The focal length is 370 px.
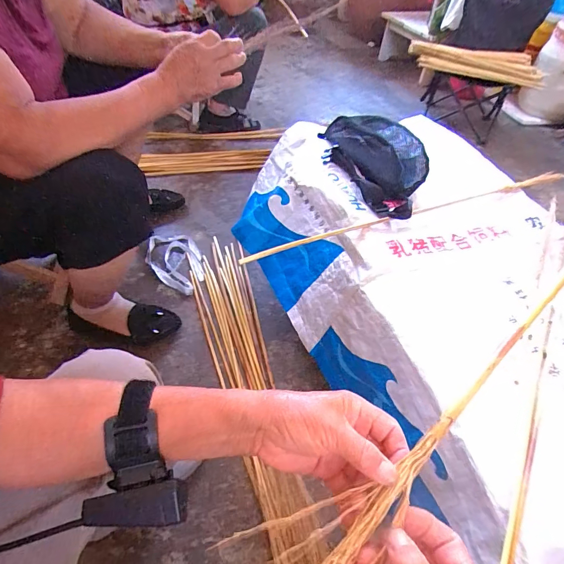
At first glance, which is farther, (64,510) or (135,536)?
(135,536)

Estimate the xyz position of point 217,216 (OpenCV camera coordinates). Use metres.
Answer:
(-0.199, -0.202, 1.148)

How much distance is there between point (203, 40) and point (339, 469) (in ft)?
2.034

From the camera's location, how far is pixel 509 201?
2.473ft

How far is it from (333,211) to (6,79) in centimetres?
52.3

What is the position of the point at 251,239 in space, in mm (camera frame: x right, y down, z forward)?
(-70, -97, 845)

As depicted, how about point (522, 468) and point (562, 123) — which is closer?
point (522, 468)

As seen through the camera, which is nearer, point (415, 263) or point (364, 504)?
point (364, 504)

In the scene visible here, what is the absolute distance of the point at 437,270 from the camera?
62.7cm

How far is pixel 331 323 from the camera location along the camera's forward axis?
0.669 meters

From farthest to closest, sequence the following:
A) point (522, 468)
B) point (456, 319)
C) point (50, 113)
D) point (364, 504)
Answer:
point (456, 319), point (50, 113), point (522, 468), point (364, 504)

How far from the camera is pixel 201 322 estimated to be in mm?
879

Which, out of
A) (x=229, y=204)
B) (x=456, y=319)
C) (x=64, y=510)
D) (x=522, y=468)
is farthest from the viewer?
(x=229, y=204)

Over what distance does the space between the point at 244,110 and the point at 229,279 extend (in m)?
0.757

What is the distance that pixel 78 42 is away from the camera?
0.799 m

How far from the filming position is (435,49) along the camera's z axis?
4.339 feet

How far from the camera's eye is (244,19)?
126.8 centimetres

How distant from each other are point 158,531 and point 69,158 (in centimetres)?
58.3

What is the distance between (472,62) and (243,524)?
1.566 metres

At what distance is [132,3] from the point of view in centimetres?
123.1

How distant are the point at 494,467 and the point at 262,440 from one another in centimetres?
31.4

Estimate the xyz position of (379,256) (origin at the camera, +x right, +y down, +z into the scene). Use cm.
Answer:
(16.6, -4.4, 63.6)

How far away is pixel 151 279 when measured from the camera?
94.6cm
